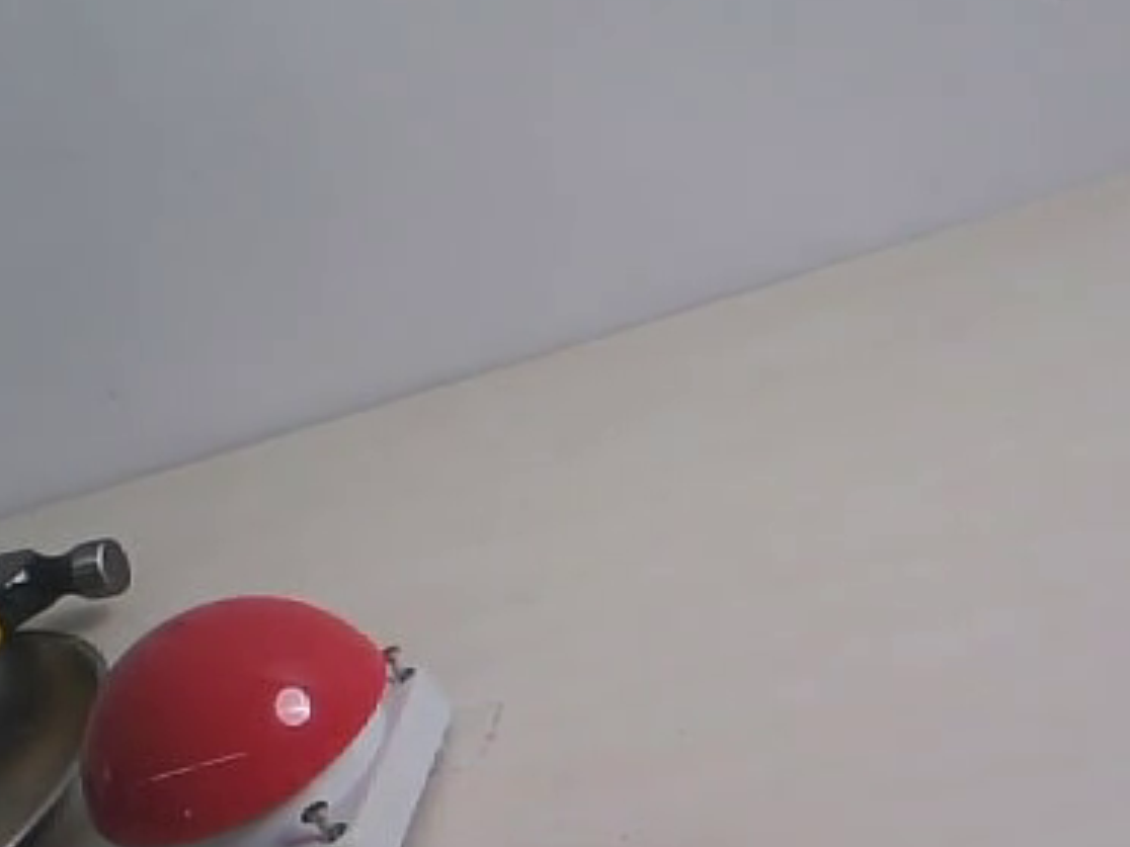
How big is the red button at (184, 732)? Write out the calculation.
Actual size ≈ 9.0 cm
Opposite edges: (82, 784), (370, 640)
Apparent size = √((370 - 82)² + (784 - 640)²) = 322 px
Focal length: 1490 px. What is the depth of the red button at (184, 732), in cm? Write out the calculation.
Distance = focal length · actual size / apparent size = 1490 · 9.0 / 322 = 41.6 cm
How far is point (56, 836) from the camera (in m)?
0.516
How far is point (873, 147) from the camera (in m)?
0.652
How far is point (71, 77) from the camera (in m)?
0.643
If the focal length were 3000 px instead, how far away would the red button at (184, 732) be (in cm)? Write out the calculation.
Distance = focal length · actual size / apparent size = 3000 · 9.0 / 322 = 83.9 cm
